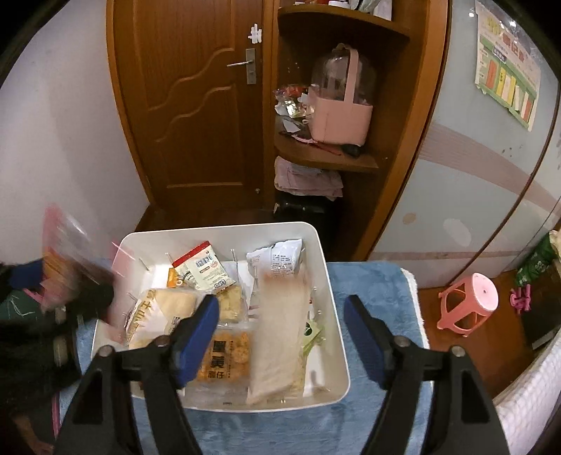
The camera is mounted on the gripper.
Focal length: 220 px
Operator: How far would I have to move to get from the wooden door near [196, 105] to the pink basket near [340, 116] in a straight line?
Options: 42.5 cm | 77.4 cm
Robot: 77.4 cm
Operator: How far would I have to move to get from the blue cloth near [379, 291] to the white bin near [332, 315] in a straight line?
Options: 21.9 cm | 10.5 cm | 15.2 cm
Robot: 15.2 cm
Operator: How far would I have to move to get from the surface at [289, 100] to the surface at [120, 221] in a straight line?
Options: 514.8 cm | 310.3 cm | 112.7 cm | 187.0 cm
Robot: 112.7 cm
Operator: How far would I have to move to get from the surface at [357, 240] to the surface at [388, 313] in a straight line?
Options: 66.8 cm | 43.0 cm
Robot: 43.0 cm
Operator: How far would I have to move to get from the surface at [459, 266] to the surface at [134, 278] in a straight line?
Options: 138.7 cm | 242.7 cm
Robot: 138.7 cm
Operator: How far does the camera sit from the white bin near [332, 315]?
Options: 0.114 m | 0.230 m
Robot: 0.230 m
